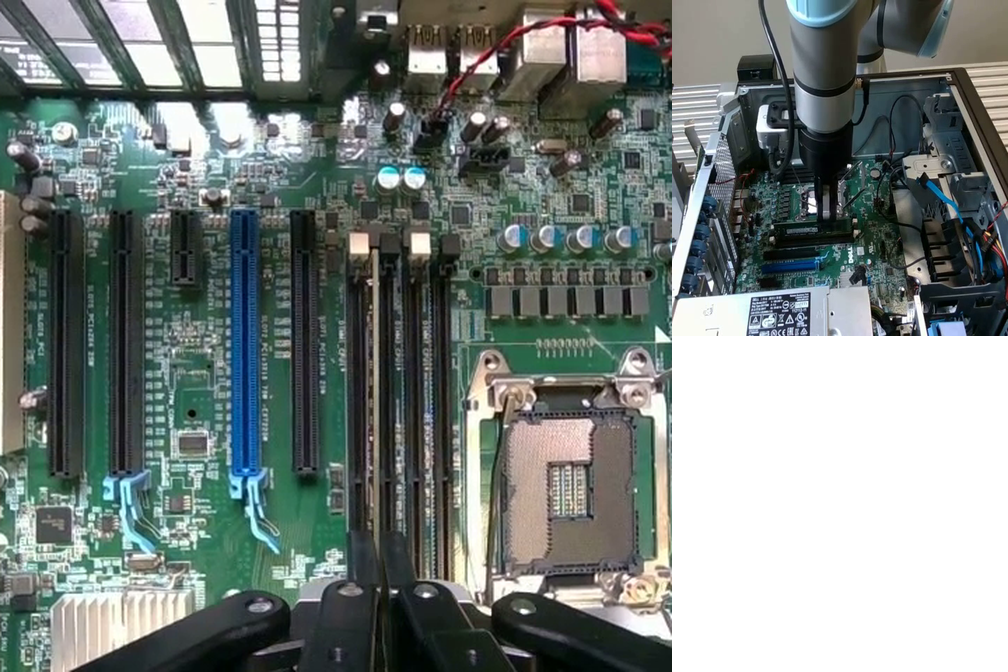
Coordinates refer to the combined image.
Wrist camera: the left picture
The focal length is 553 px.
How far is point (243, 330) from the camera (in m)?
0.19
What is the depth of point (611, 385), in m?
0.20
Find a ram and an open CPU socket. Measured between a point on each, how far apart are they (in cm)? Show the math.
Ram: pixel (373, 449), depth ~ 19.4 cm
Open CPU socket: pixel (573, 484), depth ~ 20.1 cm
Difference across the image ~ 7.6 cm
Depth difference = 20.1 - 19.4 = 0.7 cm
Total distance = sqrt(difference across the image**2 + depth difference**2) = sqrt(7.6**2 + 0.7**2) = 7.6 cm
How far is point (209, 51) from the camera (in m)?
0.17
